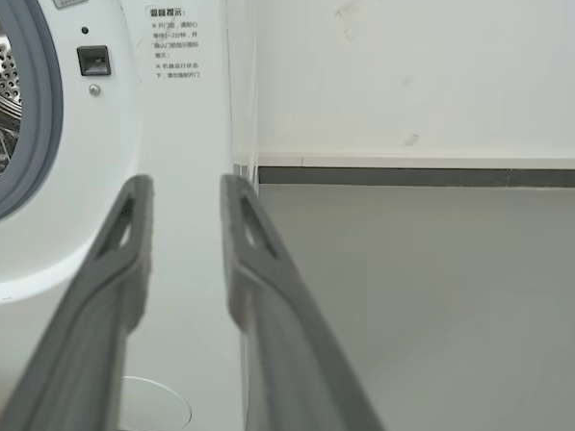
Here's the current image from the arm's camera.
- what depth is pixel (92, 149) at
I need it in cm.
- 36.2 cm
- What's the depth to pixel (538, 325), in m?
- 0.789 m
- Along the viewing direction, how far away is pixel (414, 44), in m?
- 0.892 m
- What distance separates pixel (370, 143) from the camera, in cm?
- 100.9 cm
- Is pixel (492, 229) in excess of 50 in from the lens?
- No
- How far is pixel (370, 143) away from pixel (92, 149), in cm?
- 72.6 cm
